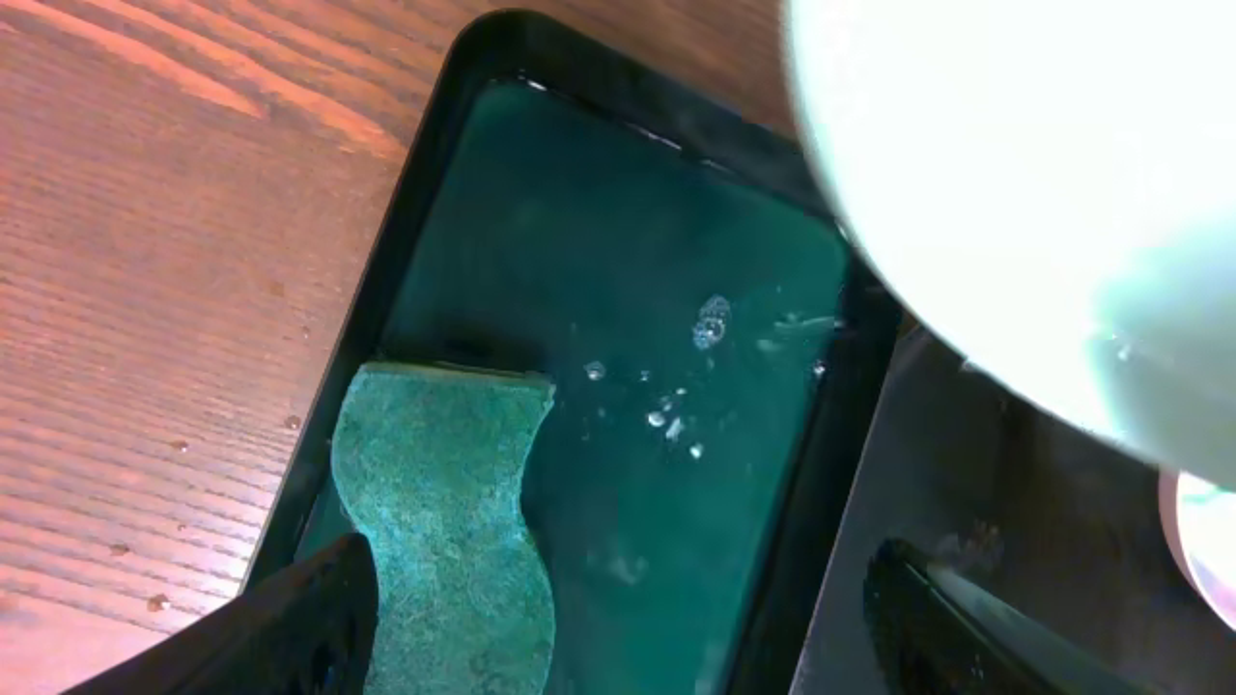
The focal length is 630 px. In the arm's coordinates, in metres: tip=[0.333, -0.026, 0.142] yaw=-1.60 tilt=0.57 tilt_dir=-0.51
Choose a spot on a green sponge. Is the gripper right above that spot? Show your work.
Green sponge: pixel (435, 431)
Where the gripper would land: (516, 461)
Gap right in the image: about -0.027 m
Gap up in the image: about 0.010 m
Image right, in the arm's axes = (cos(yaw), sin(yaw)) = (cos(-1.60), sin(-1.60)) = (-0.029, -1.000)
Image up, in the arm's axes = (-sin(yaw), cos(yaw)) = (1.000, -0.029)
Move = gap right * image right + gap up * image up = -0.027 * (-0.029, -1.000) + 0.010 * (1.000, -0.029) = (0.011, 0.027) m
Goal = tip + move = (0.333, -0.026) + (0.011, 0.027) = (0.344, 0.001) m
Length of the move = sqrt(0.011^2 + 0.027^2) = 0.029 m
Lined up (within 0.02 m)? 0.029 >= 0.02, so no
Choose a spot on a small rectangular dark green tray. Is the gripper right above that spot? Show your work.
Small rectangular dark green tray: pixel (543, 89)
Where the gripper would land: (516, 461)
Gap right in the image: about 0.011 m
Gap up in the image: about 0.140 m
Image right, in the arm's axes = (cos(yaw), sin(yaw)) = (cos(-1.60), sin(-1.60)) = (-0.029, -1.000)
Image up, in the arm's axes = (-sin(yaw), cos(yaw)) = (1.000, -0.029)
Move = gap right * image right + gap up * image up = 0.011 * (-0.029, -1.000) + 0.140 * (1.000, -0.029) = (0.140, -0.015) m
Goal = tip + move = (0.333, -0.026) + (0.140, -0.015) = (0.473, -0.041) m
Length of the move = sqrt(0.140^2 + (-0.015)^2) = 0.141 m
Lined up (within 0.02 m)? 0.141 >= 0.02, so no
